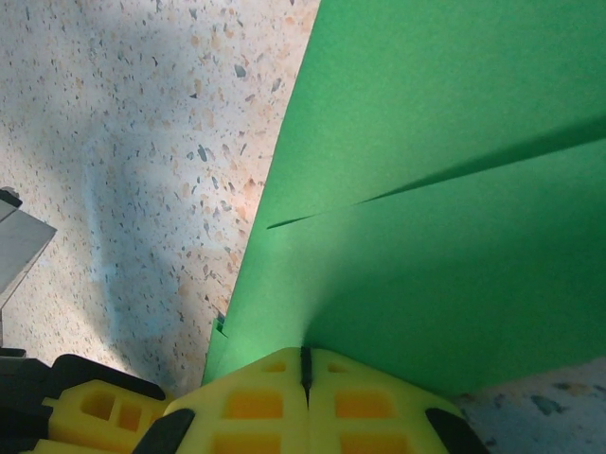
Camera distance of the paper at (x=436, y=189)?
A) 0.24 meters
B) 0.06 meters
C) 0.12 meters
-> B)
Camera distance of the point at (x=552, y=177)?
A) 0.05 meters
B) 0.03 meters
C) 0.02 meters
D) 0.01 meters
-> A)
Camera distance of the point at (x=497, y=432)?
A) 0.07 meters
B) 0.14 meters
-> A)
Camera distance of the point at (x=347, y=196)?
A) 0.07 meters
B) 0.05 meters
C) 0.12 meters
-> A)
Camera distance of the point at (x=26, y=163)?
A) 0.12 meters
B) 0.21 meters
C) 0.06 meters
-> B)
